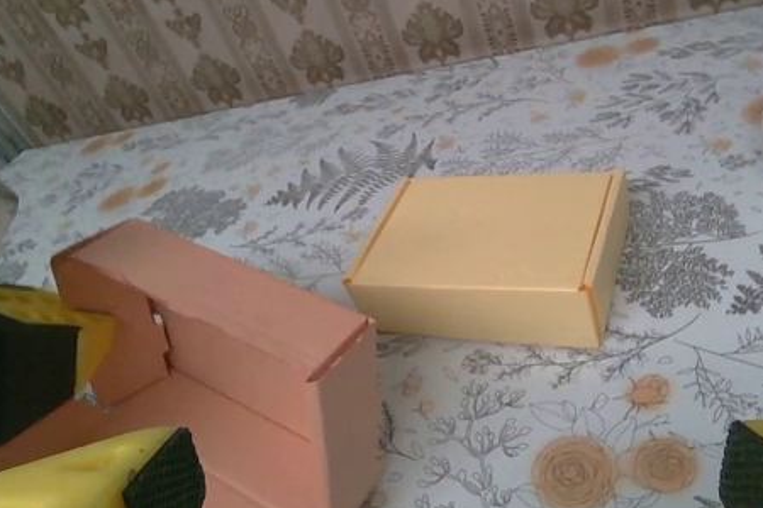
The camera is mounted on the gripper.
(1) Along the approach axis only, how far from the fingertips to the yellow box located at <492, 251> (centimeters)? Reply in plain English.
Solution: Roughly 26.2 cm ahead of the tips.
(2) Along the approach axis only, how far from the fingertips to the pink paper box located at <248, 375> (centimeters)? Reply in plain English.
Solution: Roughly 19.0 cm ahead of the tips.
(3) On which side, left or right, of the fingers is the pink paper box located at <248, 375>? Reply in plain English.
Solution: Looks like left.
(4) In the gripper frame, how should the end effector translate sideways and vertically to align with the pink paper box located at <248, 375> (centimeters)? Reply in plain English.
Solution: It's 10.1 cm to the left and 14.3 cm down in the gripper's frame.
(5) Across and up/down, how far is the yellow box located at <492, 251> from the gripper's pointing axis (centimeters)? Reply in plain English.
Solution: To line the gripper up with the yellow box located at <492, 251> in its own frame, it should move 2.3 cm to the right and 11.4 cm down.
